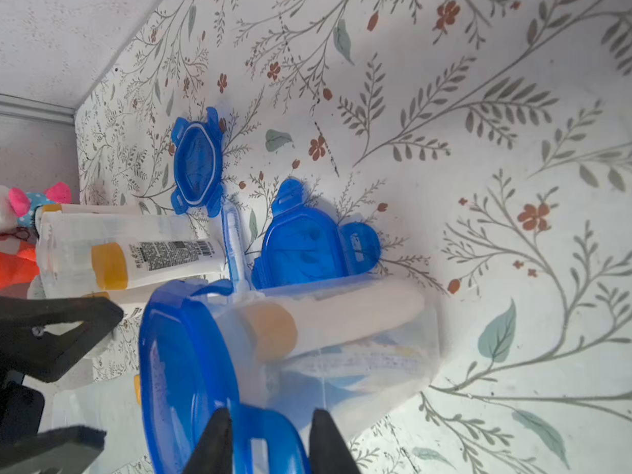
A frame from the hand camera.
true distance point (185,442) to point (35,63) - 69.6 cm
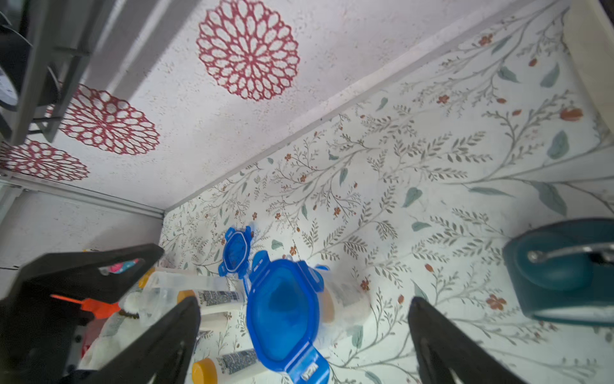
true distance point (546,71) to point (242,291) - 56.3 cm
